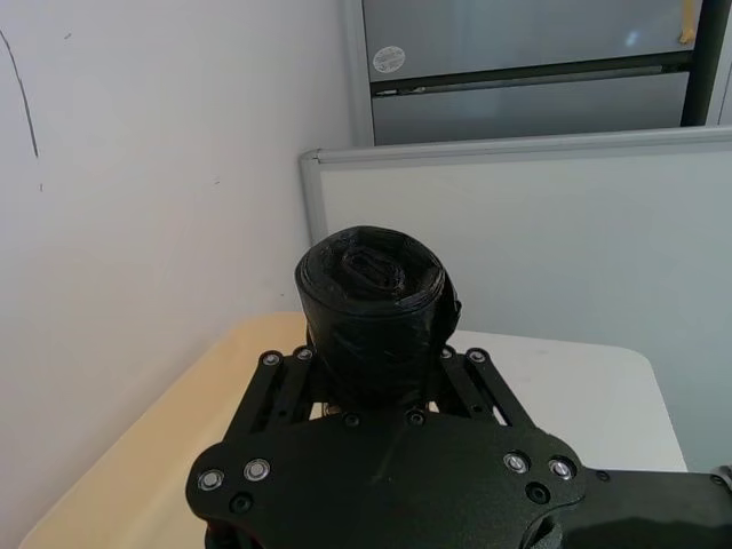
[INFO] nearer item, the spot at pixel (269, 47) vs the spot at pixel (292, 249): the spot at pixel (269, 47)
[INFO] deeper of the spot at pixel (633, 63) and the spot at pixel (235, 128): the spot at pixel (633, 63)
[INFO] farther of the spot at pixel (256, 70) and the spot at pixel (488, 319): the spot at pixel (488, 319)
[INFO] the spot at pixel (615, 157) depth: 65.7 cm
